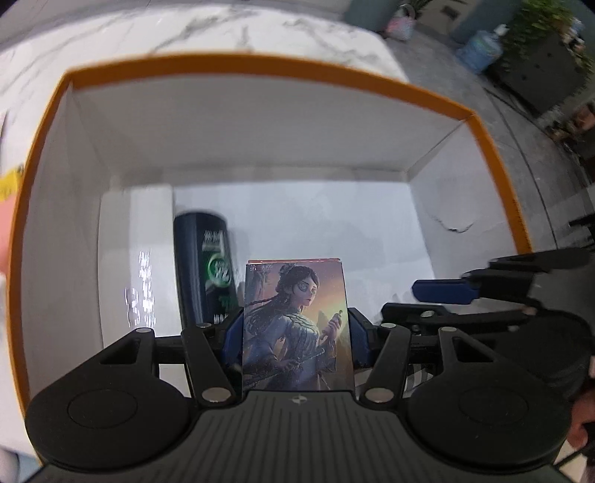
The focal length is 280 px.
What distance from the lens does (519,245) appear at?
0.168 m

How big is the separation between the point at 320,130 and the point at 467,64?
247.1 centimetres

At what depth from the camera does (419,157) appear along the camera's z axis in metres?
0.247

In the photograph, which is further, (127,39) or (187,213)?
(127,39)

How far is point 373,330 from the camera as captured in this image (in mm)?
114

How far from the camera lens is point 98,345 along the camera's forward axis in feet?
0.418

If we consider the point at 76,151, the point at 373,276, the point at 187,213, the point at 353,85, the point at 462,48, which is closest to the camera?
the point at 76,151

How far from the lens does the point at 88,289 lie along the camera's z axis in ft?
0.418

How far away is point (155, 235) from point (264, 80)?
0.114m

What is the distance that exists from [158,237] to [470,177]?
0.255m

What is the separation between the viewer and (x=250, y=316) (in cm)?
13.8

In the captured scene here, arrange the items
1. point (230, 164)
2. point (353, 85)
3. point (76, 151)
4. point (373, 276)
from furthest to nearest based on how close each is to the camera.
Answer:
point (373, 276)
point (230, 164)
point (353, 85)
point (76, 151)

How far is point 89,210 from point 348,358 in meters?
0.175

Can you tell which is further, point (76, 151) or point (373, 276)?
point (373, 276)

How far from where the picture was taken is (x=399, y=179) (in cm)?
27.9

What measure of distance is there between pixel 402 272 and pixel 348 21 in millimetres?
1641

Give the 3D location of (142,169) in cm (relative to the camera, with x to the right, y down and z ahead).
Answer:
(-11.9, -5.9, 18.2)

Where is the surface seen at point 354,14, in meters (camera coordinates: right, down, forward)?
(0.317, -1.314, 1.128)

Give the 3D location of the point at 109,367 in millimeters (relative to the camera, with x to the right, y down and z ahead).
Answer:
(-54, 35, 61)

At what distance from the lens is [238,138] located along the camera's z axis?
0.595 ft

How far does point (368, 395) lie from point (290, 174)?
0.670ft

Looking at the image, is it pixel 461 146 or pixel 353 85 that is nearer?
pixel 353 85

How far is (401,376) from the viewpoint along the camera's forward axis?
0.219 feet
